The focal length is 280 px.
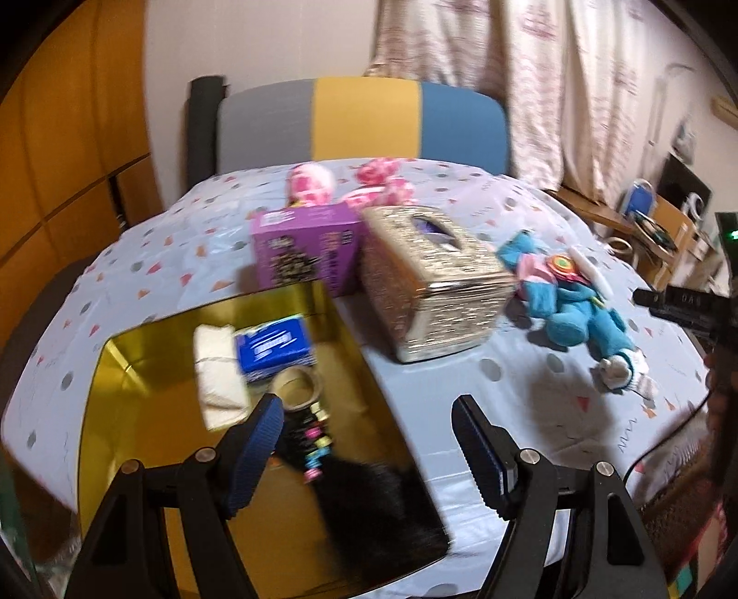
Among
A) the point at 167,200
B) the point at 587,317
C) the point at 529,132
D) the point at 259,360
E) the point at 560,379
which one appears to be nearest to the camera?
the point at 259,360

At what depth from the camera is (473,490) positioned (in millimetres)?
190

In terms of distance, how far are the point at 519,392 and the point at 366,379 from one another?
16.8 cm

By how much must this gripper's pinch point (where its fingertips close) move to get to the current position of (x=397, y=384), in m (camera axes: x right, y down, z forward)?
(0.030, 0.025, 0.137)

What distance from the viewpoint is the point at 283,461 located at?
20.6 cm

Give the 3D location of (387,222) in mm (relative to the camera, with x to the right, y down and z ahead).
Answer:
(22, -104, 286)

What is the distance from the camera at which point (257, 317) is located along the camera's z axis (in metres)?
0.296

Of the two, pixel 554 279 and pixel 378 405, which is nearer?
pixel 378 405

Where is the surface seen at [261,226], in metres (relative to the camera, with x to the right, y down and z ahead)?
(-0.114, -0.103, 0.280)

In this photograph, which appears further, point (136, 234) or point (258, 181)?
point (258, 181)

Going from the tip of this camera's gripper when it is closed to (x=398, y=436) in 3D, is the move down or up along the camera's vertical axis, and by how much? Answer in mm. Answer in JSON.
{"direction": "down", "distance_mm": 42}

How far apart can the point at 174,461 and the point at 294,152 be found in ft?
3.232

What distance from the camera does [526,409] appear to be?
0.248 metres

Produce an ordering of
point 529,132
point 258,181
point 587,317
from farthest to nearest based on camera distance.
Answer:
point 529,132
point 258,181
point 587,317

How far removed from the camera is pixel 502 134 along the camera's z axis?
833 mm

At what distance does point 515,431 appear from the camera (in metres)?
0.230

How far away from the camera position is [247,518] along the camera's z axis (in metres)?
0.167

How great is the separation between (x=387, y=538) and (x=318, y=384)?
0.143 meters

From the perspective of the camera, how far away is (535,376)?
0.280 meters

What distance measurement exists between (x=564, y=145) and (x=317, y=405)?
1.443 m

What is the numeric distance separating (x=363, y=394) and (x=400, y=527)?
0.123 metres

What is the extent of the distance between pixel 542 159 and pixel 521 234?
3.054 ft

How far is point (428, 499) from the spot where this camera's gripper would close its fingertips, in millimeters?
82

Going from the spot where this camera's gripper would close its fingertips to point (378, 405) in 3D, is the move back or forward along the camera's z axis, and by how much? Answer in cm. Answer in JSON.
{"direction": "forward", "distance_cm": 8.0}

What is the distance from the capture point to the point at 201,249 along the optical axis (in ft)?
1.387

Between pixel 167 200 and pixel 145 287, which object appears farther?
pixel 167 200

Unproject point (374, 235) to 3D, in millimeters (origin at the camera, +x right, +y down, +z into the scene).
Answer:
(9, -89, 283)
